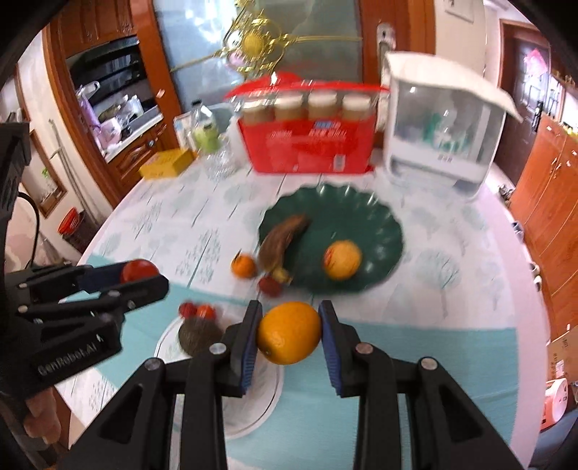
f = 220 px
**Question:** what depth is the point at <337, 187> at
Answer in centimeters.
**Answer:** 43 cm.

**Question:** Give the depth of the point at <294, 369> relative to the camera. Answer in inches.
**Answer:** 10 in.

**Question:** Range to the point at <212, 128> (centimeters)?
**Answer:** 56 cm.

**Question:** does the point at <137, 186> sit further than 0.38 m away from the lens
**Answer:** Yes.

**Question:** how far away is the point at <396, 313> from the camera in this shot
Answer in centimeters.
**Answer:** 28 cm.

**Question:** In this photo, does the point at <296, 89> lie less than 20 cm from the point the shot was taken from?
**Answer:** No.

